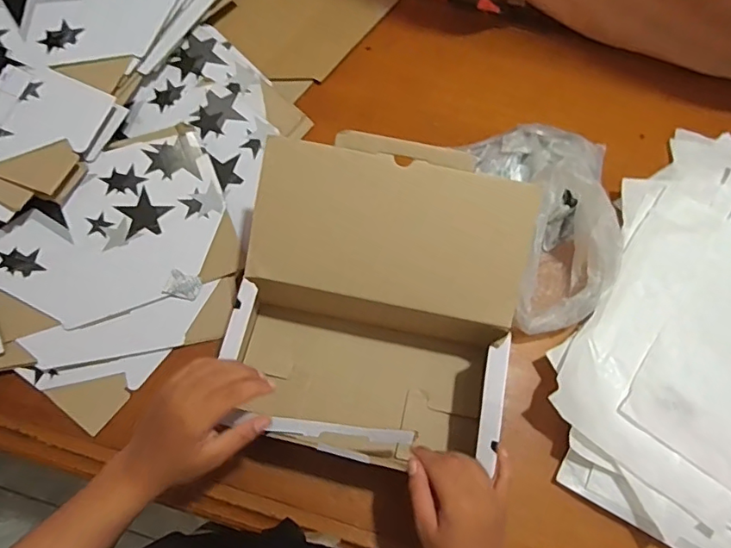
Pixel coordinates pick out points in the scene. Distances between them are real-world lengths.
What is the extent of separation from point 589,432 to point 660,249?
0.257m

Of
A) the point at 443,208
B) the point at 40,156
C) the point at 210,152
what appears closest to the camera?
the point at 443,208

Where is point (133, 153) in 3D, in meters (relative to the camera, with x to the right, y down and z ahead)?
(-0.279, -0.145, 0.607)

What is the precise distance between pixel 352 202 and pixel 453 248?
0.112 m

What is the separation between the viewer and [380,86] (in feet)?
2.398

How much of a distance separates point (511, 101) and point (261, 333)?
491 mm

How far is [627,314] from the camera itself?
23.51 inches

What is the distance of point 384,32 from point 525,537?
2.280 feet

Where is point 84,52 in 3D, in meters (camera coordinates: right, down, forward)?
(-0.341, -0.270, 0.614)

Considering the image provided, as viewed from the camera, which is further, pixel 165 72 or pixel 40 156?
pixel 165 72

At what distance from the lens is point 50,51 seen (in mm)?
599

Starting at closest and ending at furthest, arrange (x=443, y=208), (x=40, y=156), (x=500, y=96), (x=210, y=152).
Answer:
(x=443, y=208), (x=40, y=156), (x=210, y=152), (x=500, y=96)

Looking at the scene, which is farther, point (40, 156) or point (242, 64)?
point (242, 64)

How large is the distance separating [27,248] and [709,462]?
787 mm

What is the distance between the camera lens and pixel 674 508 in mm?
504

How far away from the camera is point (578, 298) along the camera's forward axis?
0.583 m

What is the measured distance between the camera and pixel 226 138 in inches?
25.82

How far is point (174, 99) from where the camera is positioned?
66.4cm

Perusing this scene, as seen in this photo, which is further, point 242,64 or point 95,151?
point 242,64

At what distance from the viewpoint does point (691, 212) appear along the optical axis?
0.642 m

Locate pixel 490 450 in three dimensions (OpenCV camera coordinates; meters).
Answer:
(0.118, 0.166, 0.476)

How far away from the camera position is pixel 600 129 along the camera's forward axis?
727mm

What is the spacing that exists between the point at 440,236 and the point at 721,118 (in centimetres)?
53.5
